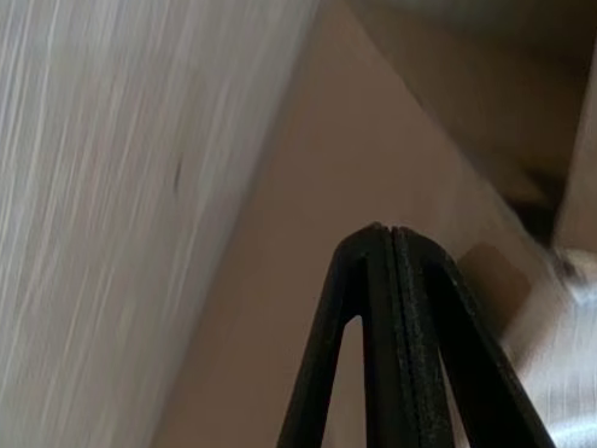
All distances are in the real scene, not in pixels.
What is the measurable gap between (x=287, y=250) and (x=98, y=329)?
10.0 cm

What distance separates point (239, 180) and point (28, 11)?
0.079 m

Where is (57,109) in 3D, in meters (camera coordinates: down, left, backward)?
(-0.033, 0.070, -0.233)

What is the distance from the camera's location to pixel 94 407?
287mm

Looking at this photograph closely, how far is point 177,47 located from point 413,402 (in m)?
0.163

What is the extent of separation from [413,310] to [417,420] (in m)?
0.019

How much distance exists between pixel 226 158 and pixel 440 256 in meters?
0.143

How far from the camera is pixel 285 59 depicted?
243 mm

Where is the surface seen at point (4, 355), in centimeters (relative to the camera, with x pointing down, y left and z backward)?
(4.5, 10.1, -26.8)

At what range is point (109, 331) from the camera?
27.3 centimetres

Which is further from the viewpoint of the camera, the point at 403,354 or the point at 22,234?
the point at 22,234

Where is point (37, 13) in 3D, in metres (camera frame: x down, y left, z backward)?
(-0.056, 0.071, -0.220)

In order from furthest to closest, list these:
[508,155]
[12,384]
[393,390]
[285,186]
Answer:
1. [12,384]
2. [285,186]
3. [508,155]
4. [393,390]

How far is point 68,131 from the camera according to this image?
0.237 meters

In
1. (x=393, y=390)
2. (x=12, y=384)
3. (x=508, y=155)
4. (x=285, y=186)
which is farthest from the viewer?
(x=12, y=384)

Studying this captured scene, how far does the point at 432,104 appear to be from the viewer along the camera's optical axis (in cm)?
15.9

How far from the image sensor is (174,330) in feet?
0.912

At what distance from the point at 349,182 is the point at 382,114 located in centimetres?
1.8

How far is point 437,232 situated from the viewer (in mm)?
144

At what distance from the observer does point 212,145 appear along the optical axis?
25.0 centimetres

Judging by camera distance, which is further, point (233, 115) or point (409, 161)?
point (233, 115)

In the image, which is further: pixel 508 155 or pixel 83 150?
pixel 83 150

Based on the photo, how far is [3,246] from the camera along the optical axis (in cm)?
24.9
